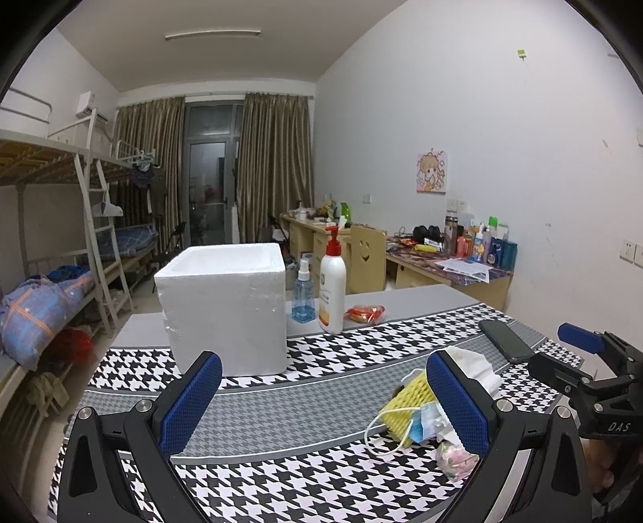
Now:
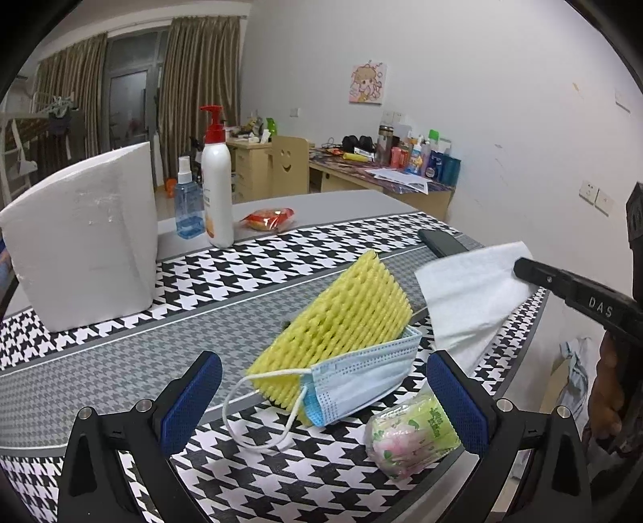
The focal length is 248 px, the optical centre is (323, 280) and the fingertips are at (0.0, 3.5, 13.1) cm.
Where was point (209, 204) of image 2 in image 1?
[328, 302]
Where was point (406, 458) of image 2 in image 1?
[460, 465]
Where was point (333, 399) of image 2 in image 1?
[429, 424]
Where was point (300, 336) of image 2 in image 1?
[412, 392]
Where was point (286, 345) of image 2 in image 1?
[404, 397]
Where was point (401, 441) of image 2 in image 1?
[459, 452]
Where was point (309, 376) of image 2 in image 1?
[418, 411]
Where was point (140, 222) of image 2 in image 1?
[284, 312]
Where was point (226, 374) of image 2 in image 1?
[350, 418]
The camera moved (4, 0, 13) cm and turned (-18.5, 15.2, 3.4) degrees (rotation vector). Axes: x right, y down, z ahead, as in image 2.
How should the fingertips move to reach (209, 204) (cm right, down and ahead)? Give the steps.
Same point in image 1: (328, 302)
Lens distortion: too large to triangulate
Estimated depth ≈ 29.0 cm
Right of the camera ≈ -14.9 cm
Down from the camera ≈ -9.9 cm
From the fingertips = (right, down, depth) - fingertips = (-14.9, -9.9, 29.0) - (0.0, 3.5, 13.1) = (-14.9, -13.4, 15.9) cm
Would closing now pinch that exact spot? no
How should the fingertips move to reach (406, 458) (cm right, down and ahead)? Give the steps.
Same point in image 1: (460, 465)
Lens distortion: too large to triangulate
Estimated depth ≈ 11.8 cm
Right of the camera ≈ 5.1 cm
Down from the camera ≈ 11.1 cm
From the fingertips = (right, down, depth) - fingertips = (5.1, 11.1, 11.8) - (0.0, 3.5, 13.1) = (5.1, 7.6, -1.3) cm
Would closing now pinch that exact spot? no
